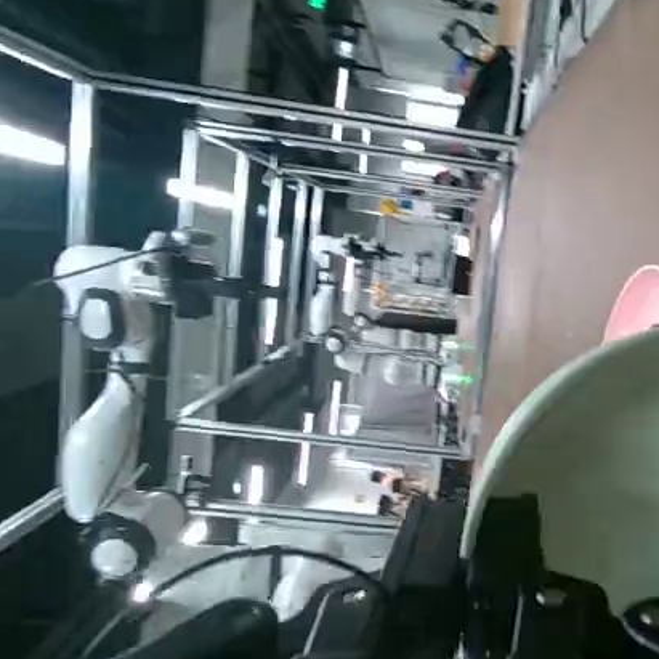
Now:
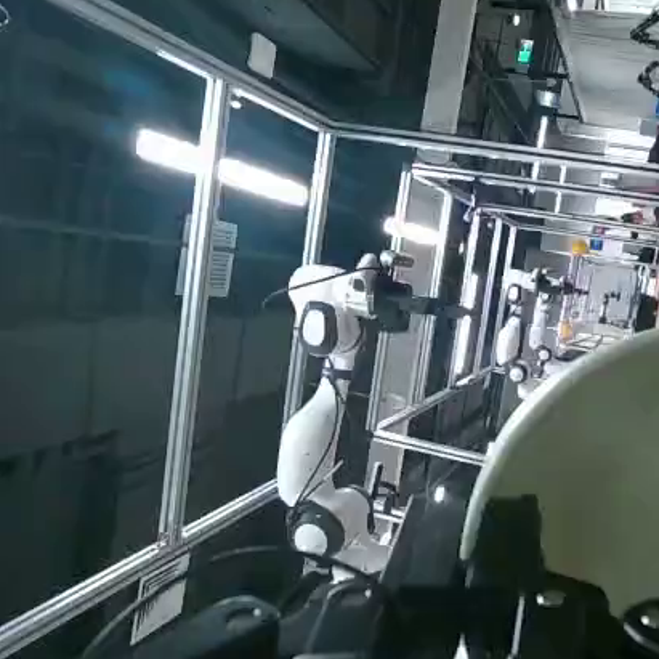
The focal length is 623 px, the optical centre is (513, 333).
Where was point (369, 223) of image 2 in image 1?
[148, 184]
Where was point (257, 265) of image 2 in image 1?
[6, 237]
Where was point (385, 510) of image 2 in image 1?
[200, 506]
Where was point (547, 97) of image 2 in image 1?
[344, 46]
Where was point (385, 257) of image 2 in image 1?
[178, 235]
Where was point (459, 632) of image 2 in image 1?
on the gripper
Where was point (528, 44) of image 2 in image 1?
out of view
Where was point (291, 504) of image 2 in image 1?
[84, 520]
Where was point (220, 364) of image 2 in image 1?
out of view
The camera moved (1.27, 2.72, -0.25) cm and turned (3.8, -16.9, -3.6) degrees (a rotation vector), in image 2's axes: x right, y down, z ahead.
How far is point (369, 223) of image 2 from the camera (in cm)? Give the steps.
Same point in image 1: (148, 184)
Lens distortion: small
Corrected for the turn = (148, 184) rotated by (-3.8, 16.9, 3.6) degrees = (374, 227)
Shift in x = 374 − 369 = 5 px, too small to triangulate
Estimated depth ≈ 443.5 cm
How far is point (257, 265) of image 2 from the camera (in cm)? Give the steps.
Same point in image 1: (6, 237)
Lens distortion: too large to triangulate
Estimated depth ≈ 366.0 cm
